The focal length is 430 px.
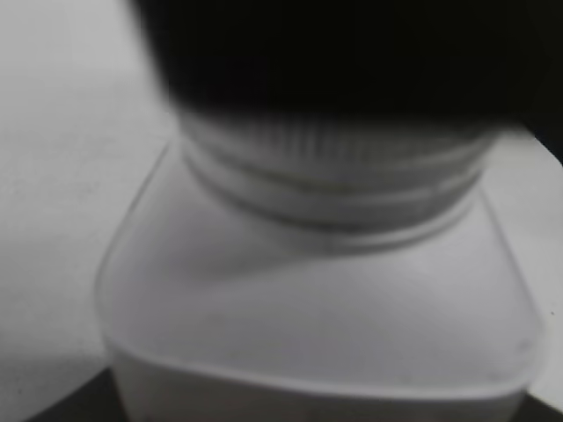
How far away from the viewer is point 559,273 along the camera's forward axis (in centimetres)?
18.5
